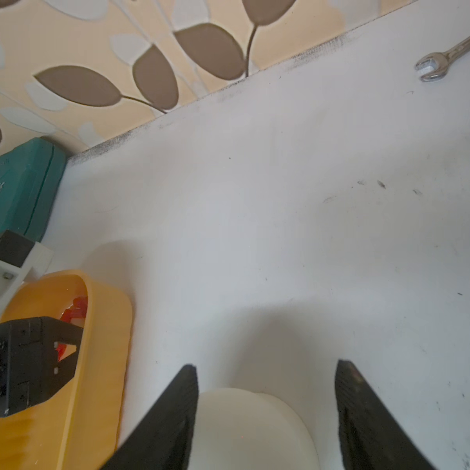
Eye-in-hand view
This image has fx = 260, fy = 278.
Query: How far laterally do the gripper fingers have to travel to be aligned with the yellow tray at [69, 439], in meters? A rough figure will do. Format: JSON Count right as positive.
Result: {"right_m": -0.17}
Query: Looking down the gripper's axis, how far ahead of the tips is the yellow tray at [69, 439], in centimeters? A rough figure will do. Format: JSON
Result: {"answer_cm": 6}
